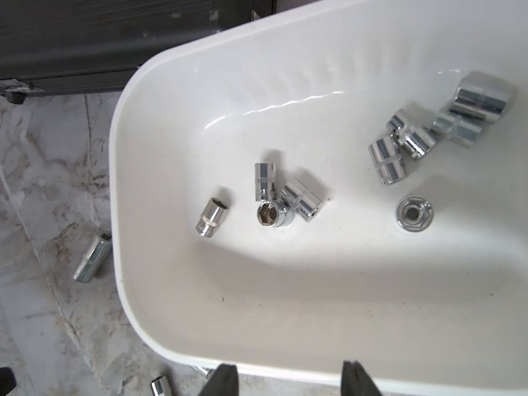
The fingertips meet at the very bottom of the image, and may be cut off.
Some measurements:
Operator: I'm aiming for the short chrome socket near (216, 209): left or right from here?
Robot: Left!
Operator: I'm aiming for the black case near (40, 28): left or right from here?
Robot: Left!
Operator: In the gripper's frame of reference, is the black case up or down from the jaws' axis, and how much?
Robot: Moving 108mm up aligns it.
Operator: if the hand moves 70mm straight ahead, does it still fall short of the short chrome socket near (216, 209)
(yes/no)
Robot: Yes.
